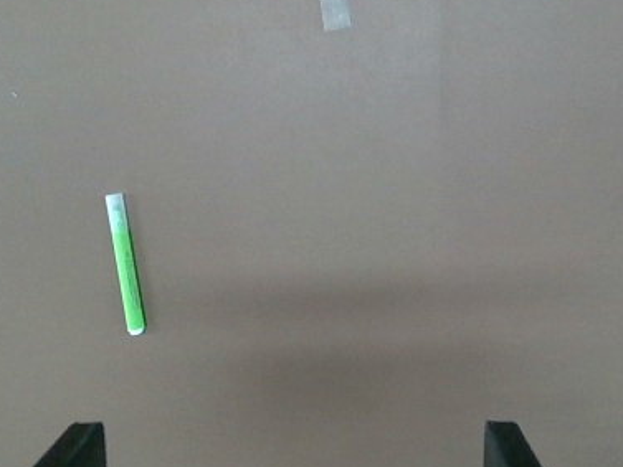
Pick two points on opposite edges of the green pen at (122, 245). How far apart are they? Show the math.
True span ≈ 13.1 cm
Endpoints: (114, 195), (137, 334)
Span in pixels = sqrt((137 - 114)^2 + (334 - 195)^2) = 141 px
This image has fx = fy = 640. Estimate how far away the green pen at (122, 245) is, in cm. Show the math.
Depth = focal length * true span / span in pixels = 640 * 13.1 / 141 = 59.5 cm
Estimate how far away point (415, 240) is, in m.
0.58
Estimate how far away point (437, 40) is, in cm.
56.1
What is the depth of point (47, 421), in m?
0.61
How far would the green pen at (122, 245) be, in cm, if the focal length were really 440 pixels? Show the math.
Depth = focal length * true span / span in pixels = 440 * 13.1 / 141 = 40.9 cm
